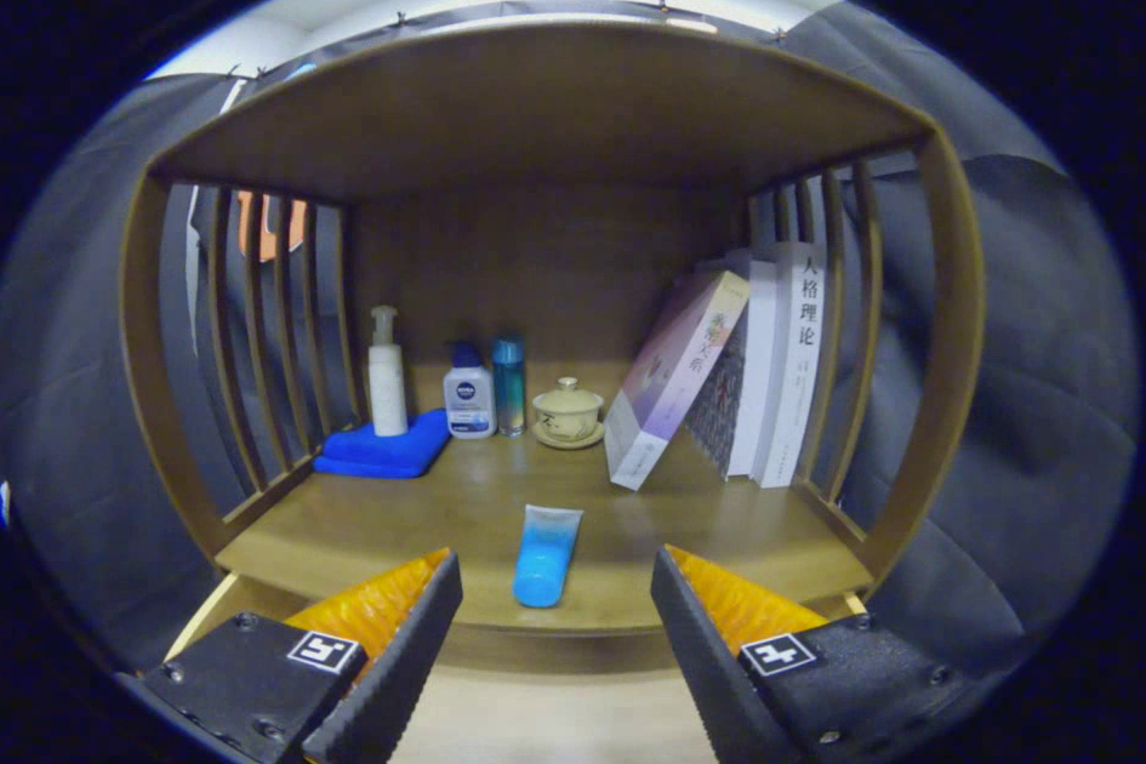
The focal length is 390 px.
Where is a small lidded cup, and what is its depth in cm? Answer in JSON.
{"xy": [568, 412], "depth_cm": 42.6}
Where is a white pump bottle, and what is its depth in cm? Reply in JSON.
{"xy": [386, 371], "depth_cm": 44.3}
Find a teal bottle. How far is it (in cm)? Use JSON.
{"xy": [509, 385], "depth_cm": 47.1}
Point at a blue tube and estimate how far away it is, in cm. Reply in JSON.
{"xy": [548, 556], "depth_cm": 22.8}
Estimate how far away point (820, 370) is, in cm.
29.6
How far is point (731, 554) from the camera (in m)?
0.254
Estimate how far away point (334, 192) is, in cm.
32.3
